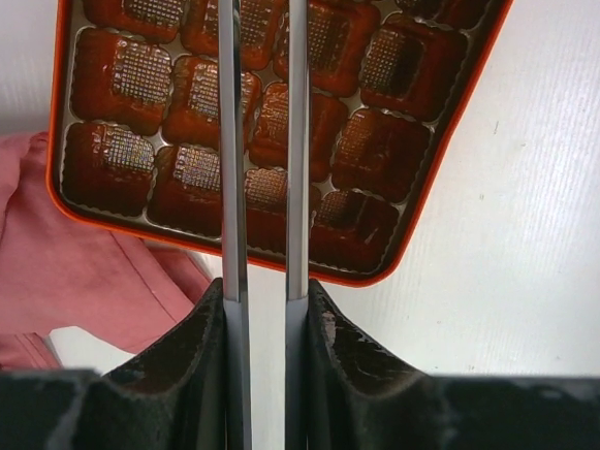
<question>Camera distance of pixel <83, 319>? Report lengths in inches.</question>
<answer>10.1</answer>
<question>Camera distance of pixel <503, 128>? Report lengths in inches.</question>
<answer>10.8</answer>
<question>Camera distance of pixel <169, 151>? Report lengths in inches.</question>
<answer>8.6</answer>
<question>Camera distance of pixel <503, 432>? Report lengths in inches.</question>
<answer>1.3</answer>
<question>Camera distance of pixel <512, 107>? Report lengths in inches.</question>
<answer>10.6</answer>
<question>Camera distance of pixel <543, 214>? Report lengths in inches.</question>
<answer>11.7</answer>
